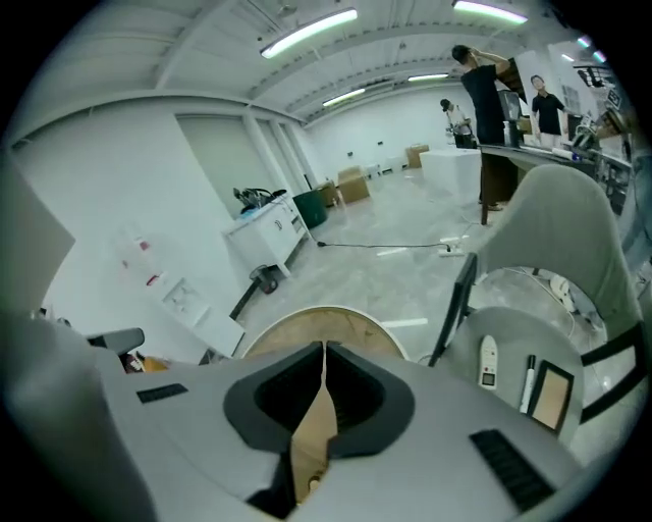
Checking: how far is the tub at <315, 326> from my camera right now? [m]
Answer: Its depth is about 0.592 m.
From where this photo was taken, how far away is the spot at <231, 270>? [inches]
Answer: Roughly 62.7 in.
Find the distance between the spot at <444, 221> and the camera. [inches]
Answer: Its depth is about 54.6 in.
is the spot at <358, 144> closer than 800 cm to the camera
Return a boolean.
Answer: True
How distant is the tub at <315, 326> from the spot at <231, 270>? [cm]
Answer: 145.1 cm
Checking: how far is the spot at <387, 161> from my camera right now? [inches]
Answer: It's roughly 171.4 in from the lens.
